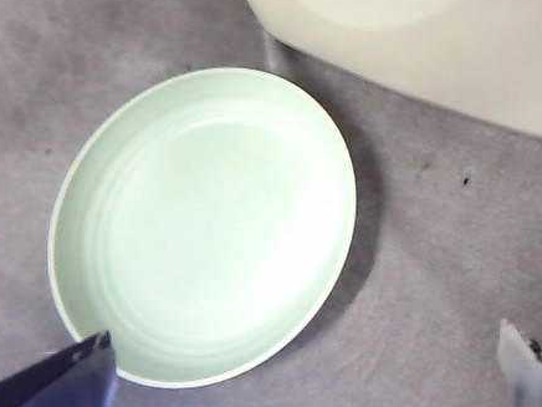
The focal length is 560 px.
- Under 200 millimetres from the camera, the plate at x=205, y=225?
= no
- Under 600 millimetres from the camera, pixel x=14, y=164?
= yes
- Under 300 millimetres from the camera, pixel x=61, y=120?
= no
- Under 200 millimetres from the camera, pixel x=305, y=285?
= no
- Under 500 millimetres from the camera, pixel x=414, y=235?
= yes
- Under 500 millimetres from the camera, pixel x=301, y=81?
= yes
